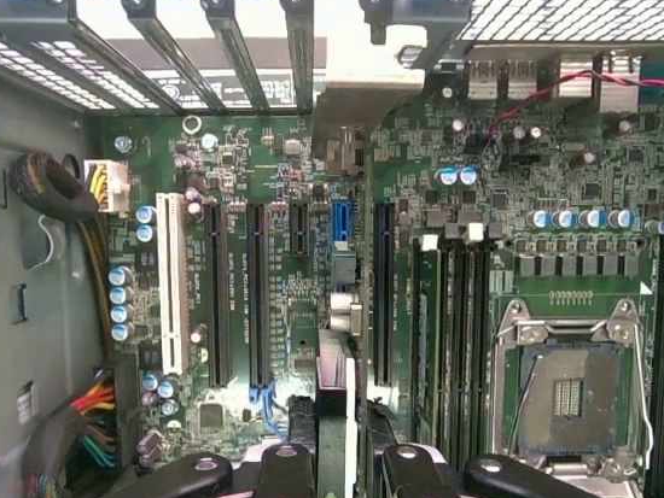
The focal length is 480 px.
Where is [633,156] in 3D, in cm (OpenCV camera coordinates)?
(14.7, -4.5, 23.8)

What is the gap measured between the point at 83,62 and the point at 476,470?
6.38 inches

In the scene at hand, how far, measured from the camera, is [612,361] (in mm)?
242

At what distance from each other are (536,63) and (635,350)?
150mm

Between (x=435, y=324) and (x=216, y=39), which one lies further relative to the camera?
(x=435, y=324)

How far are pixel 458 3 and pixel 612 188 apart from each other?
0.527 feet

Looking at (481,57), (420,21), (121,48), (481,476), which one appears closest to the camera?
(481,476)

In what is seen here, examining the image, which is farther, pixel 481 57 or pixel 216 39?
pixel 481 57

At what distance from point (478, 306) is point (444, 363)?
1.30 inches

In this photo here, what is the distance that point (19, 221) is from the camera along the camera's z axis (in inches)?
6.86

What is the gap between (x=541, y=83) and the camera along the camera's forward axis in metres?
0.219

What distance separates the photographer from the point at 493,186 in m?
0.237

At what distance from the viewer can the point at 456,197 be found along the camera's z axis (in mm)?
236

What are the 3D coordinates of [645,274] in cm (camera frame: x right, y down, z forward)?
(15.8, 1.3, 24.3)

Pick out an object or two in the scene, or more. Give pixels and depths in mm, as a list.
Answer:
- gpu (332, 438): 127 mm
- motherboard (292, 167): 233 mm

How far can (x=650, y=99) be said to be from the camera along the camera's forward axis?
23.6 cm

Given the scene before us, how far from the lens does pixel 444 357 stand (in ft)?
0.779

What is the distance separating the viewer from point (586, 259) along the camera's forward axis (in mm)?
234
